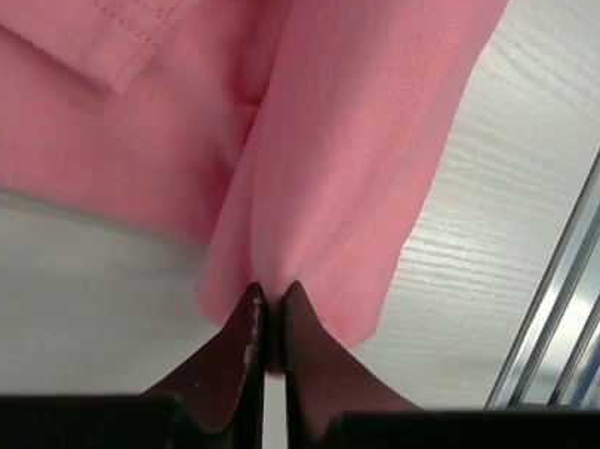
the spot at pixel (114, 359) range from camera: 0.172 meters.
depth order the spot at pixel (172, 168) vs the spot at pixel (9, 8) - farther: The spot at pixel (172, 168).
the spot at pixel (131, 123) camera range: 0.146 meters.
